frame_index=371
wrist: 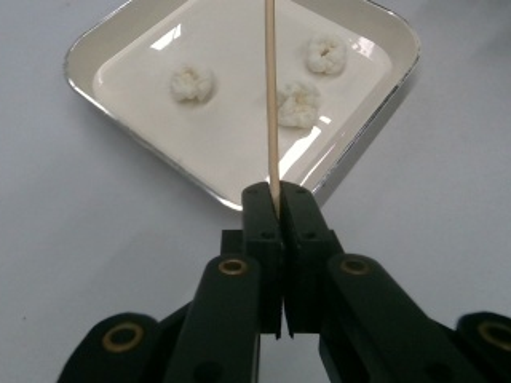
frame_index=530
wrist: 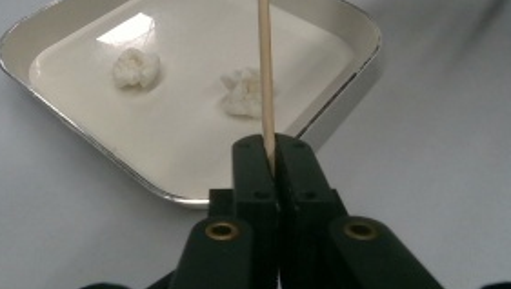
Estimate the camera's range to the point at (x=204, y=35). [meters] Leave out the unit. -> 0.220
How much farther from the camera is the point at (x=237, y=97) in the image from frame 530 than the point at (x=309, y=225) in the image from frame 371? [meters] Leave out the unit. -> 0.098
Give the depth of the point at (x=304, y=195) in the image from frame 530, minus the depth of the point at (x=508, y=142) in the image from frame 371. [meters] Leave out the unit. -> -0.109
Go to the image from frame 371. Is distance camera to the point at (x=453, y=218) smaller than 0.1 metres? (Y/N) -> N
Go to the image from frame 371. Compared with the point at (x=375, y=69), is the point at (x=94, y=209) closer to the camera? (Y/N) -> Y
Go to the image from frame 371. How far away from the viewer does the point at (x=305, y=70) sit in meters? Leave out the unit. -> 0.199
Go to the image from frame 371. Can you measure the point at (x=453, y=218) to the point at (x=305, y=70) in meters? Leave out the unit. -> 0.109
